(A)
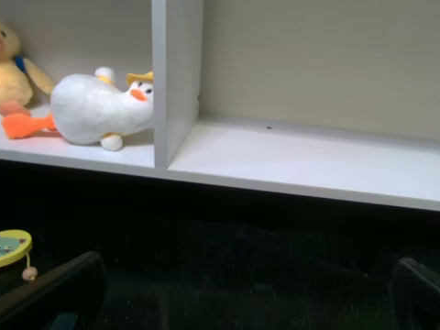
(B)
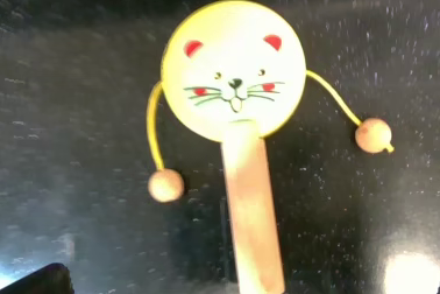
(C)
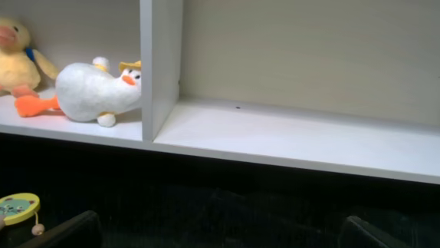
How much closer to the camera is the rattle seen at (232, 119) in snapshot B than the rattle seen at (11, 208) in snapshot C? 6.3 inches.
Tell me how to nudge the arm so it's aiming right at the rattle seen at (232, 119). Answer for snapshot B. 0.3 inches left, then 1.1 inches up.
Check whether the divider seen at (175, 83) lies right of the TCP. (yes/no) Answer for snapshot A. No.
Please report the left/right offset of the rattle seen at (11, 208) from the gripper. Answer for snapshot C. 9.4 inches left.
